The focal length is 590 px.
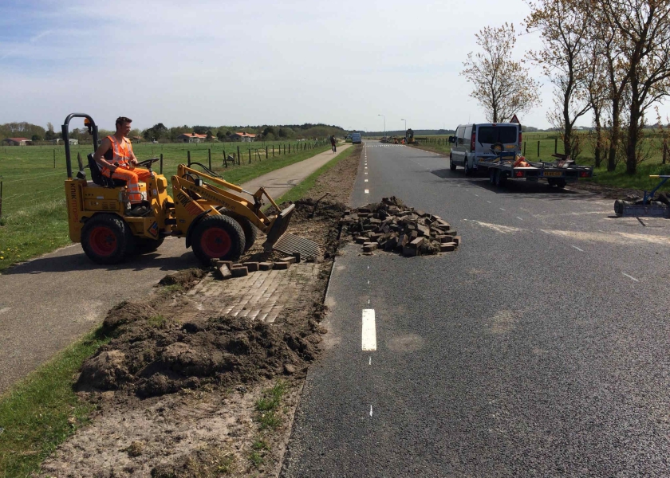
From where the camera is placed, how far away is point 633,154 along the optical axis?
2220 cm

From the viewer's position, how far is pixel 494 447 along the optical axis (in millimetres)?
3725

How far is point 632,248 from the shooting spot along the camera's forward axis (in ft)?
31.9

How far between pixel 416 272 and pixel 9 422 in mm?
5554

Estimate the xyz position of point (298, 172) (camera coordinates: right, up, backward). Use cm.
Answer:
(-184, 337, -3009)

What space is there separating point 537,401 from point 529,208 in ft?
36.6

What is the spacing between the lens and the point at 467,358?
5156mm

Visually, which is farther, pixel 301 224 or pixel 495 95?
pixel 495 95

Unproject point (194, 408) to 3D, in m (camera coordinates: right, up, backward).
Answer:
(-1.02, -1.23, -4.32)

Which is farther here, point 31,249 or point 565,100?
point 565,100

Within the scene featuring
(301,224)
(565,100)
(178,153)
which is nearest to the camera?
(301,224)

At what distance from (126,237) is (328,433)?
6.10m

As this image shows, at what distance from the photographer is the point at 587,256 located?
9.11 m

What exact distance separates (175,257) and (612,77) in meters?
20.6

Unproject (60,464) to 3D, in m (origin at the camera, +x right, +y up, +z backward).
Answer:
(-1.66, -1.37, -3.60)

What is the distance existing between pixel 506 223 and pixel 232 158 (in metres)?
26.3

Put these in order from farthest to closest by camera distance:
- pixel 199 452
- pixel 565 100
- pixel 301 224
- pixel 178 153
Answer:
1. pixel 178 153
2. pixel 565 100
3. pixel 301 224
4. pixel 199 452

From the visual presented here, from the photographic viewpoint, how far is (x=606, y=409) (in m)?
4.19

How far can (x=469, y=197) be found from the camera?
17.2 meters

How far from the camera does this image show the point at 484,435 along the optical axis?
387 cm

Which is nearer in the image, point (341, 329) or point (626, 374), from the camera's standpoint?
point (626, 374)

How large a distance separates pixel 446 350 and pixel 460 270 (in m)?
3.20

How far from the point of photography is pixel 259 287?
25.4ft
